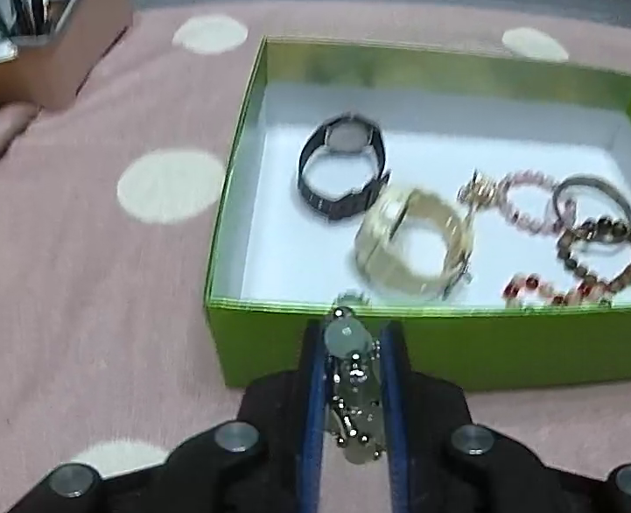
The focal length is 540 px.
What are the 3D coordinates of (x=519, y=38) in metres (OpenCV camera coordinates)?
(0.212, -0.224, 0.498)

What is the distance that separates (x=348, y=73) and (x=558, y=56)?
27.5 centimetres

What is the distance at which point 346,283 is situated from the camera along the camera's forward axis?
0.963 feet

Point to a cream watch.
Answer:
(413,248)

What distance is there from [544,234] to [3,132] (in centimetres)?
38.9

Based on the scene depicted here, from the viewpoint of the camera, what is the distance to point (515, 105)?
0.353m

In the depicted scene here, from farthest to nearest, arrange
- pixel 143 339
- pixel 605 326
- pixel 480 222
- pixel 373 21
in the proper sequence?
1. pixel 373 21
2. pixel 480 222
3. pixel 143 339
4. pixel 605 326

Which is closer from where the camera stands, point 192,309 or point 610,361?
point 610,361

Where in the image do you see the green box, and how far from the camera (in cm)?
(483, 357), 22.3 cm

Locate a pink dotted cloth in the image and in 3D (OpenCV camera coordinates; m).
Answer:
(45, 344), at (-0.144, 0.050, 0.260)

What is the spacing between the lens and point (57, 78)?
1.214 feet

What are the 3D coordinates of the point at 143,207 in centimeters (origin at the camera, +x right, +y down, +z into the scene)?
(-10.8, -2.9, 32.7)

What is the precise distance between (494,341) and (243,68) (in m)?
0.324

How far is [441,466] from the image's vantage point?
80mm

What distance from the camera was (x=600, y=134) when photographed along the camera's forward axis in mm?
368

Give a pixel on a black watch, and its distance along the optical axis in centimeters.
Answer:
(343,169), 35.2 centimeters

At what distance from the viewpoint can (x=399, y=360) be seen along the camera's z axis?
0.106 metres

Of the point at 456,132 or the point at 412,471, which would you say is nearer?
the point at 412,471

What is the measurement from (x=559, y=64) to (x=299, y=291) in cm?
23.3

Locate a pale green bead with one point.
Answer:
(354,397)

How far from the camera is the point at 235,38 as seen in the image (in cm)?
46.8

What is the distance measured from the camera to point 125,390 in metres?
0.249
